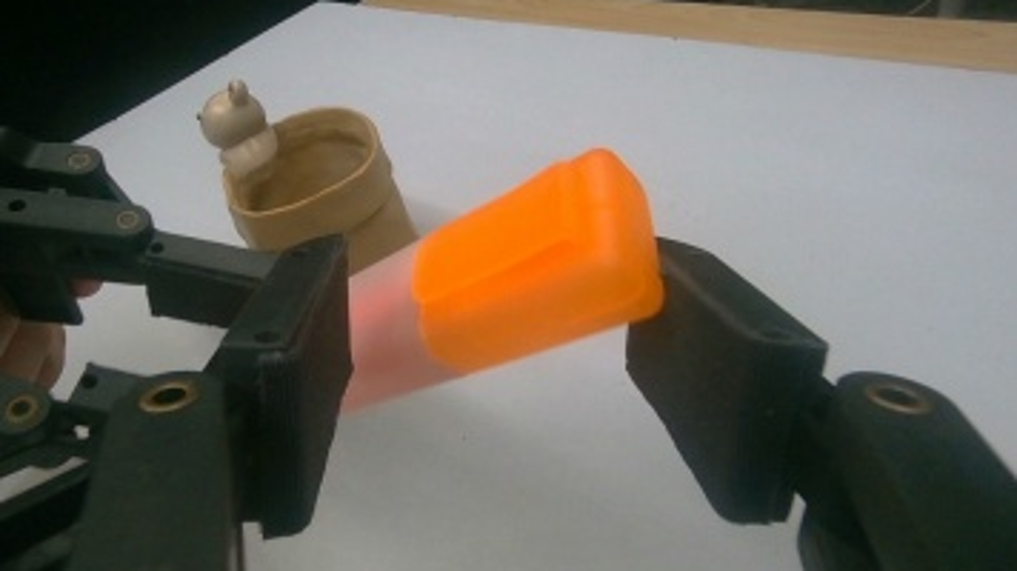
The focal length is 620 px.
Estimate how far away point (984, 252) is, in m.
0.231
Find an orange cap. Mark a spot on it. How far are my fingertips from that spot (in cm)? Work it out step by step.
Where the fingertips would meet: at (472, 278), depth ≈ 11.2 cm
Orange cap: at (538, 269), depth ≈ 8.1 cm
Ahead = object depth - fingertip depth = 8.1 - 11.2 = -3.1 cm
Right of the fingertips ≈ 0.6 cm
Down from the fingertips ≈ -0.3 cm
Straight-line distance = √(ahead² + right² + down²) = √((-3.1)² + 0.6² + (-0.3)²) = 3.2 cm
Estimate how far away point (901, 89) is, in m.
0.315
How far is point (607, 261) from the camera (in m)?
0.077
